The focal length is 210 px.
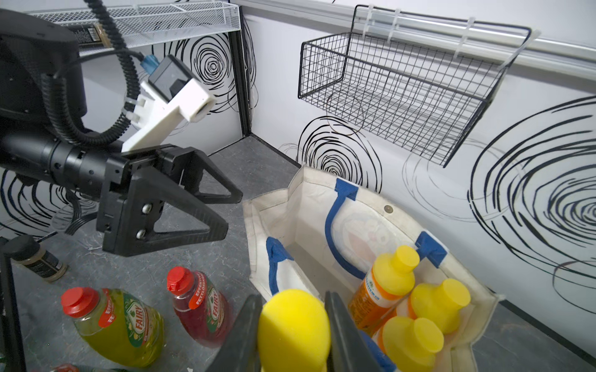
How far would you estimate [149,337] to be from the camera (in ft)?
1.143

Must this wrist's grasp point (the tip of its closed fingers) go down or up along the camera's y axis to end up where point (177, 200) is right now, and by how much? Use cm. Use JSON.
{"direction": "up", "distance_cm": 3.9}

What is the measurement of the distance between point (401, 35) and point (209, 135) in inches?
26.12

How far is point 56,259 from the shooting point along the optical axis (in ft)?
1.466

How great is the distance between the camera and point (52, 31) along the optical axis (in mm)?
156

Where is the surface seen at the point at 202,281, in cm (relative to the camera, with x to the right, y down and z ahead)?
(-13.1, 13.0, 30.3)

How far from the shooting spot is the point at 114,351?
11.36 inches

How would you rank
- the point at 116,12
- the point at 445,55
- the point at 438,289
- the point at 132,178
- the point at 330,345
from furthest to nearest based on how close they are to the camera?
the point at 116,12 > the point at 445,55 > the point at 438,289 > the point at 132,178 > the point at 330,345

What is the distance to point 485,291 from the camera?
0.235m

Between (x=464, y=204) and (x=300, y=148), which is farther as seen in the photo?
(x=300, y=148)

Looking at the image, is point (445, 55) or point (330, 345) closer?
point (330, 345)

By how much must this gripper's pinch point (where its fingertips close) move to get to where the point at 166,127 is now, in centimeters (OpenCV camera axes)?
(-11.7, -10.0, 9.9)

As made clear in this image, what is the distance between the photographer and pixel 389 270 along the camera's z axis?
0.276 meters

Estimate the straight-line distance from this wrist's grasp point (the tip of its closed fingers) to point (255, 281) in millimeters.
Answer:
398

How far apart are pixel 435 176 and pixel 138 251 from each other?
0.555 m

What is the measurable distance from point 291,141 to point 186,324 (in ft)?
1.964

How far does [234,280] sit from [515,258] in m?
0.601

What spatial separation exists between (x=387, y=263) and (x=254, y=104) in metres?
0.734

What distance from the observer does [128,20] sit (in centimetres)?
46.1

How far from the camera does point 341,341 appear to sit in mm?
67

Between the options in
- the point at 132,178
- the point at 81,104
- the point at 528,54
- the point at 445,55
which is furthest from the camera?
the point at 445,55

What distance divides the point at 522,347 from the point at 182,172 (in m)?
0.674

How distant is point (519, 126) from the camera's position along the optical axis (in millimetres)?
345

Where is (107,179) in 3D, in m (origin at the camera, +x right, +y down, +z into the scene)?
(-0.144, -0.004, 0.163)

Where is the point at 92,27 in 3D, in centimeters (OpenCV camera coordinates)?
(-37.8, -28.0, 39.5)

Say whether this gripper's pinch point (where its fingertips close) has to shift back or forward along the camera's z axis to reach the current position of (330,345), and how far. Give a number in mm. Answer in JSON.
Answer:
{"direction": "back", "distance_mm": 17}

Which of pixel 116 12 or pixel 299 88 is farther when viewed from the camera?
pixel 116 12
